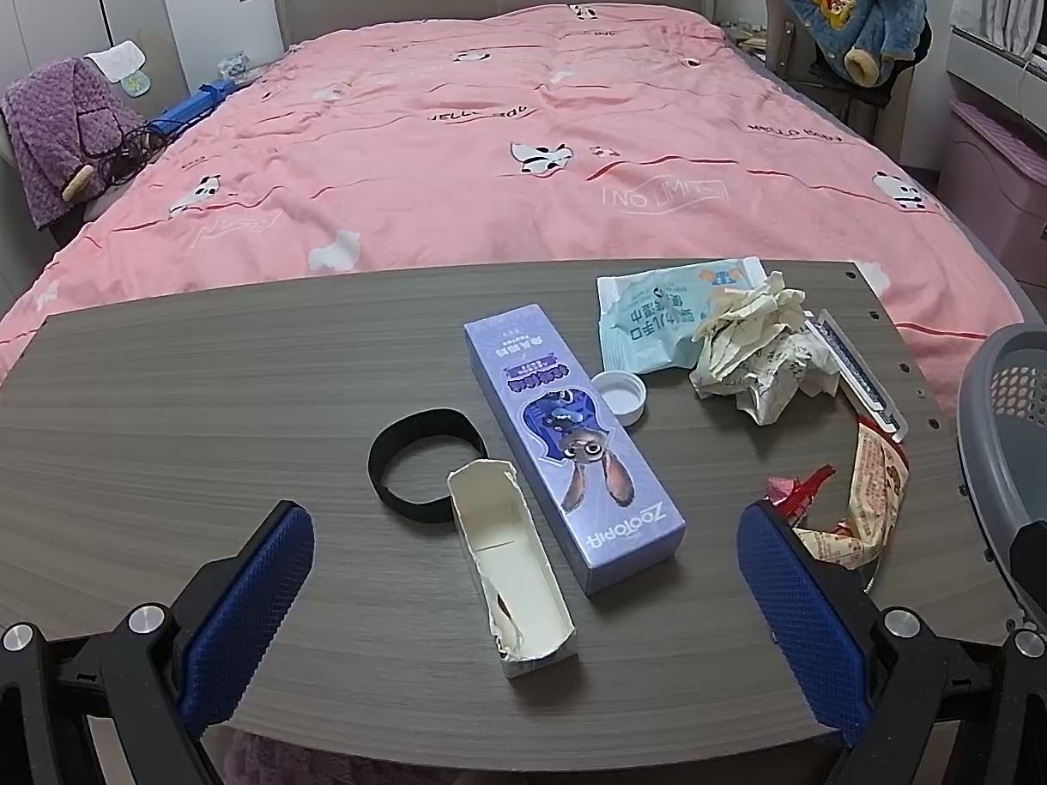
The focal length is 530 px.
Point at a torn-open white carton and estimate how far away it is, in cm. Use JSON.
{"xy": [515, 569], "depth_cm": 18.3}
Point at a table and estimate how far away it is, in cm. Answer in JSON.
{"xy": [179, 441], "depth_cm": 27.6}
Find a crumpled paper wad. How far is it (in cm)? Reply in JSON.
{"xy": [758, 346], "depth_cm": 24.0}
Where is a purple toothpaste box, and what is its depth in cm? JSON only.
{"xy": [565, 441], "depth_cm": 22.5}
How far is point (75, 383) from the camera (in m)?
0.319
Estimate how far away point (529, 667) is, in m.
0.184
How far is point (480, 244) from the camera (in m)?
0.496
